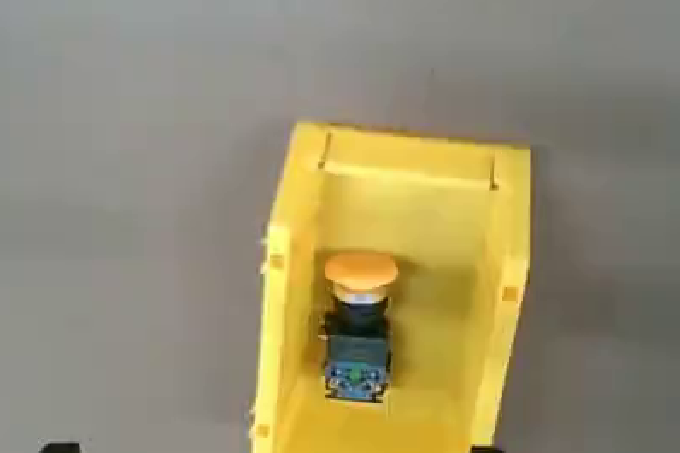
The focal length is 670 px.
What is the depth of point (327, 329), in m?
0.37
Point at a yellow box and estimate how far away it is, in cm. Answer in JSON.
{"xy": [441, 205], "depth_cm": 35.7}
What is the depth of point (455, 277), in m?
0.37
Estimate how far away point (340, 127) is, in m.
0.35
